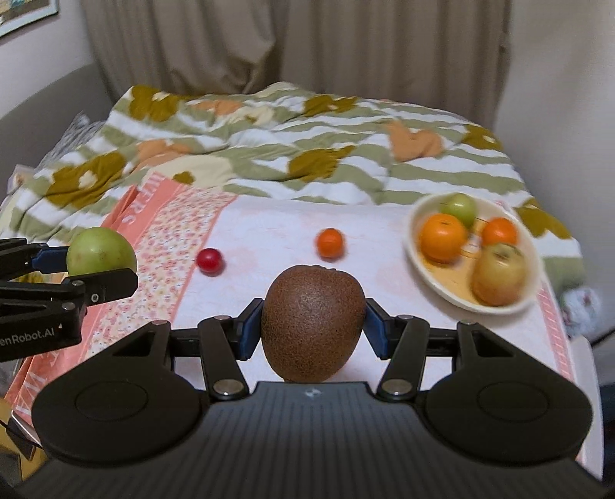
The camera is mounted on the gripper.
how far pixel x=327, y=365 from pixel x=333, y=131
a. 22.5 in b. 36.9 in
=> b
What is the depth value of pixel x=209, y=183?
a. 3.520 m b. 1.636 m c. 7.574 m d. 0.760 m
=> d
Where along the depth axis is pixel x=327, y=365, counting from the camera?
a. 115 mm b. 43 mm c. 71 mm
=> a
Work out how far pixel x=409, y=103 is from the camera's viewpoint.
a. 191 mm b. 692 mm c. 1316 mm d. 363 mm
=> c
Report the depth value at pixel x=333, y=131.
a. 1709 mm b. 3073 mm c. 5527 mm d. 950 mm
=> d
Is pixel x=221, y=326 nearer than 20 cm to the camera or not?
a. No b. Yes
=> b
